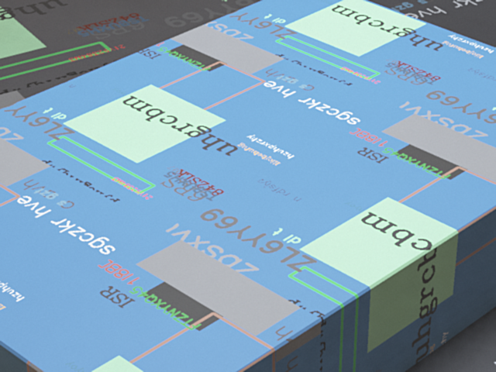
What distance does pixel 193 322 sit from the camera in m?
0.455

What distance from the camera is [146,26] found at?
30.53 inches

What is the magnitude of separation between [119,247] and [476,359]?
14.2 cm

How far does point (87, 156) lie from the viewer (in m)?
0.549

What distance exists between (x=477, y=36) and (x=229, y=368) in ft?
1.254

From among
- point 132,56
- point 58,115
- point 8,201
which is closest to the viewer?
point 8,201

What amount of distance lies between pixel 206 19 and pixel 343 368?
0.348m

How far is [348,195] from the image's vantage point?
52.3 centimetres

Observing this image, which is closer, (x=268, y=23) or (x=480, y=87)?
(x=480, y=87)

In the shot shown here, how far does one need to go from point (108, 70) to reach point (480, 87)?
0.165m

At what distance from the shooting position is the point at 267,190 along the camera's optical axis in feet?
1.726

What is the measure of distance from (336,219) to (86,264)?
3.71 inches

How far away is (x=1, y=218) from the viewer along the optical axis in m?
0.510

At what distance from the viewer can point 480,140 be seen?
0.559m

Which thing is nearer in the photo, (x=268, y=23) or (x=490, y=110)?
(x=490, y=110)

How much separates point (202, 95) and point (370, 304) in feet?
0.510

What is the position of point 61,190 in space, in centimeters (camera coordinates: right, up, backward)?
(-7.2, -0.2, -52.7)

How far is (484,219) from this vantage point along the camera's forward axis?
51.3cm

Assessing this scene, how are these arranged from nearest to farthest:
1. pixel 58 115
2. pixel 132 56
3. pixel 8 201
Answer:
pixel 8 201
pixel 58 115
pixel 132 56

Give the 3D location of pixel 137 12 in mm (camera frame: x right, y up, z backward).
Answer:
(-64, 101, -793)

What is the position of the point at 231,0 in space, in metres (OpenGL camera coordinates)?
(-0.010, 0.109, -0.807)

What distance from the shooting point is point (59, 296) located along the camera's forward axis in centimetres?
46.8
